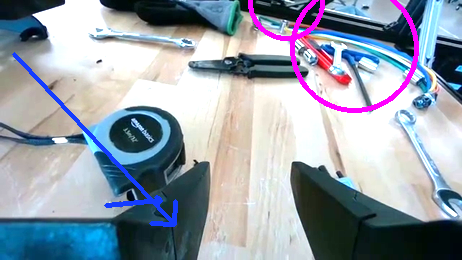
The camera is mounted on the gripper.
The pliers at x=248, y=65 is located 22.4 cm from the end effector's fingertips.
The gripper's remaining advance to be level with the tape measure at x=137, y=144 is 4.2 cm.
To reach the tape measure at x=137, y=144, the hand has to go left.
